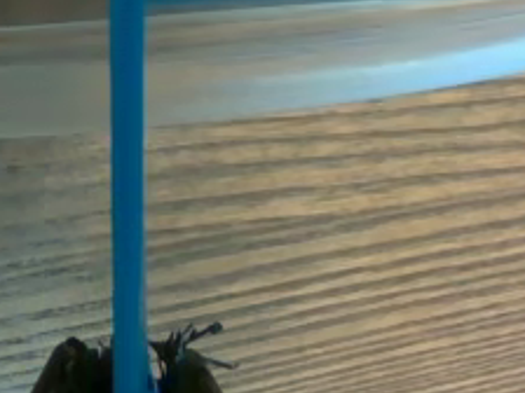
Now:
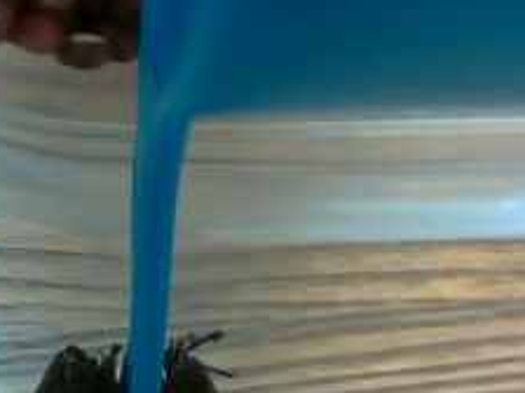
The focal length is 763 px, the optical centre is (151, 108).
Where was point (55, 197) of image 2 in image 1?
out of view
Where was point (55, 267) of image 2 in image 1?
out of view
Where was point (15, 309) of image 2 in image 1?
out of view
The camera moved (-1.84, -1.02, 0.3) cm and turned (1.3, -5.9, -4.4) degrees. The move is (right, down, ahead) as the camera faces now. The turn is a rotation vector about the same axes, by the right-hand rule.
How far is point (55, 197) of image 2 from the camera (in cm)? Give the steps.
Same point in image 1: out of view, so can't triangulate
Depth by eye ~ 14.9 cm
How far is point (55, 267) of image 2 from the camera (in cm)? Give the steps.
Same point in image 1: out of view, so can't triangulate
Depth by eye ~ 15.3 cm
